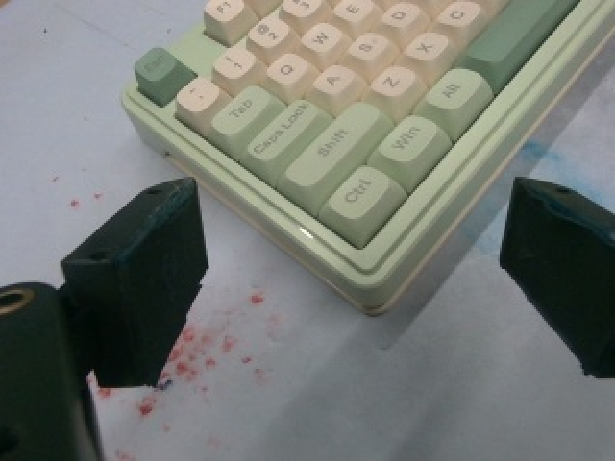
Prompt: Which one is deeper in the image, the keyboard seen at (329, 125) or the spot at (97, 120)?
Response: spot at (97, 120)

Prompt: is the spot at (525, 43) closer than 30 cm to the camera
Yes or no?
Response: Yes.

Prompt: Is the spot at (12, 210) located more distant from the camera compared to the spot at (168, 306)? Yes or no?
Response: Yes.

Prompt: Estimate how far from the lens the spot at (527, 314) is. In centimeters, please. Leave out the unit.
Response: 12.0

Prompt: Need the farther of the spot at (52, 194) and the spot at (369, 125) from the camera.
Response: spot at (52, 194)

